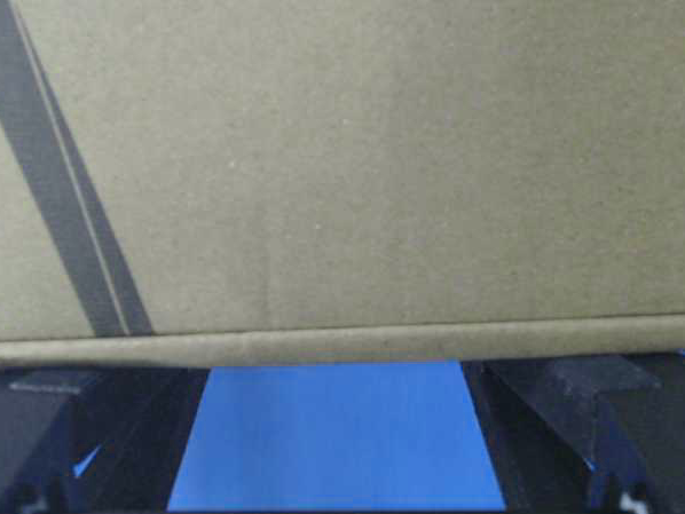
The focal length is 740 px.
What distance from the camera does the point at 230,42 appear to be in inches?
3.25

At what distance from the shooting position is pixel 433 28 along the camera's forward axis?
0.082 metres

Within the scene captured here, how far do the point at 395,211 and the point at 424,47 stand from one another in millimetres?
21

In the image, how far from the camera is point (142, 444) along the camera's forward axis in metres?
0.127

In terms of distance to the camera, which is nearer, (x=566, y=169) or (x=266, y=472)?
(x=566, y=169)

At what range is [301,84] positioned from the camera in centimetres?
8.5

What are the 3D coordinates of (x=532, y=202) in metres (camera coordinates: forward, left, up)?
(0.093, -0.024, 0.007)

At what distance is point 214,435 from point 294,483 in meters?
0.038

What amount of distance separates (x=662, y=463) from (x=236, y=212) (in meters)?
0.057

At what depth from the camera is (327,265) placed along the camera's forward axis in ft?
0.320

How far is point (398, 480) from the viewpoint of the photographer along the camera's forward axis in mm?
303

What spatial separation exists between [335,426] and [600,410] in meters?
0.215

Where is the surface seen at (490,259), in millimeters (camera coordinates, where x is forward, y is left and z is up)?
(98, -19, 0)

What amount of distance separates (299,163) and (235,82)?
12 millimetres

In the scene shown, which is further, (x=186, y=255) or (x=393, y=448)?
(x=393, y=448)

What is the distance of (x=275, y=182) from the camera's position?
0.091 metres

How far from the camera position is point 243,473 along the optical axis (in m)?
0.301

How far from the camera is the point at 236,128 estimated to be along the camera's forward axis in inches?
3.45

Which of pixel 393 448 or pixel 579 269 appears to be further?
pixel 393 448

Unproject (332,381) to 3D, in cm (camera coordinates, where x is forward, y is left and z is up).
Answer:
(29.6, 0.4, -5.0)
